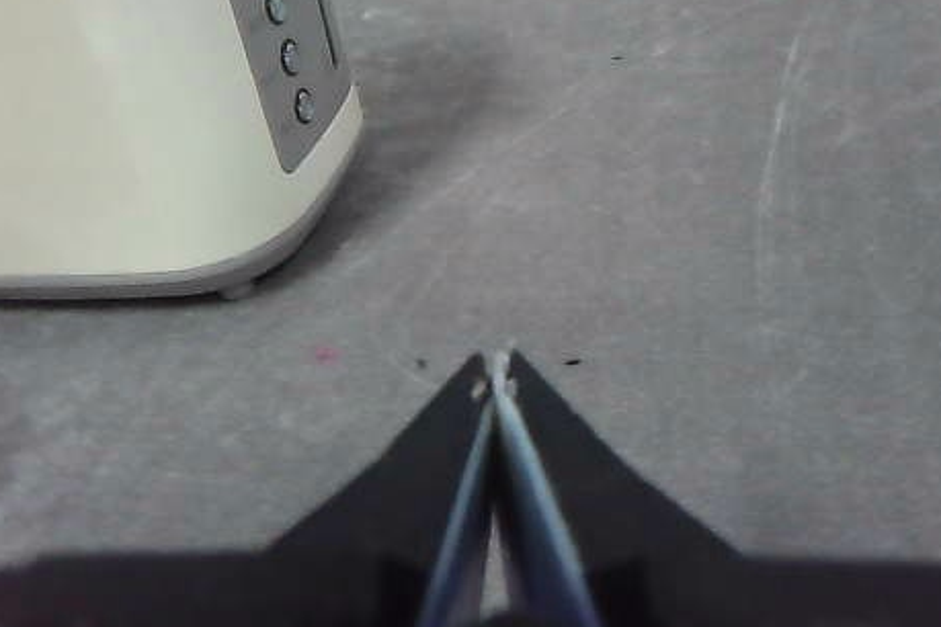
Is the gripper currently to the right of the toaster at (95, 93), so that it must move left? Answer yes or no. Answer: yes
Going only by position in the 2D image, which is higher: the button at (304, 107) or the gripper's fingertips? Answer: the button at (304, 107)
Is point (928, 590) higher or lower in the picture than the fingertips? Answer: lower
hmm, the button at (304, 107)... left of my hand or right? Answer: left
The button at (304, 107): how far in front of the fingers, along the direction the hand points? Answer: around 25.0 centimeters
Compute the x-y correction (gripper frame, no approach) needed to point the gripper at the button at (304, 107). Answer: left 7.6 centimeters; down 2.7 centimeters
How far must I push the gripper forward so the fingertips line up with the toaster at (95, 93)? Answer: around 19.5 centimeters
